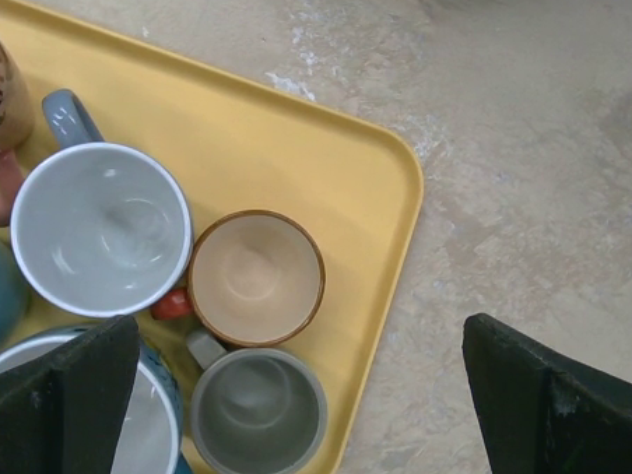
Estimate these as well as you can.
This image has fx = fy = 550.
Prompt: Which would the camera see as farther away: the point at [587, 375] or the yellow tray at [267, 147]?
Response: the yellow tray at [267, 147]

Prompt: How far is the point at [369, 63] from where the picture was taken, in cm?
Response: roughly 32.3 cm

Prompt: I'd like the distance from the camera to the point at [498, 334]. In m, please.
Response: roughly 0.125 m

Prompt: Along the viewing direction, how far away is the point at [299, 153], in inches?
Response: roughly 12.4 in

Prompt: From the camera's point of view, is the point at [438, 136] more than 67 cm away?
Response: nope

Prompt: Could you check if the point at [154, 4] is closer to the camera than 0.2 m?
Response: nope

